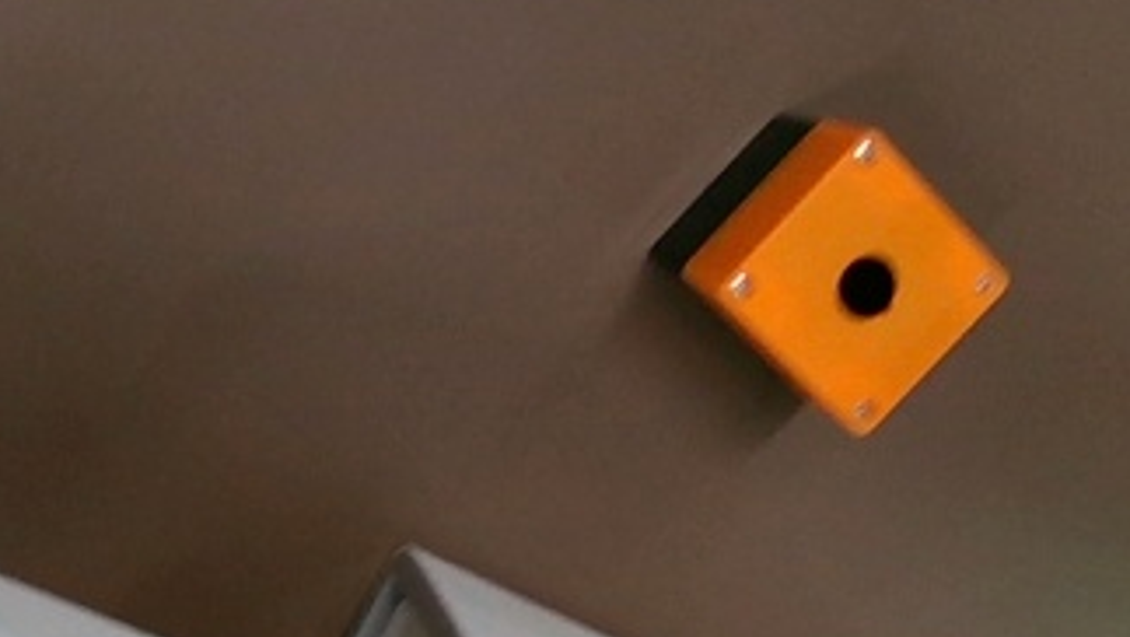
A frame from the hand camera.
Pulling the orange box seen at (855,281) to centre it in the picture: is the leading edge its right or left side?
Answer: left
Which half of the picture would contain the orange box seen at (855,281), right or left, after a flip that keeps the top and bottom edges where they are?
Answer: left
